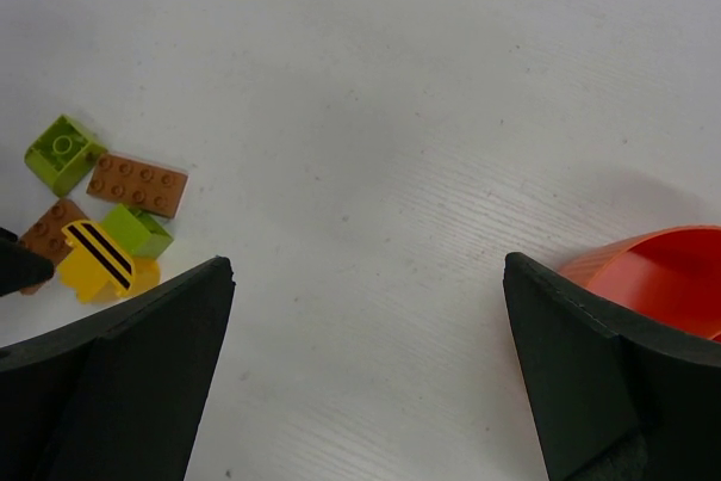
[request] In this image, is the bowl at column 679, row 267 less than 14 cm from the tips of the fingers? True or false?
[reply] false
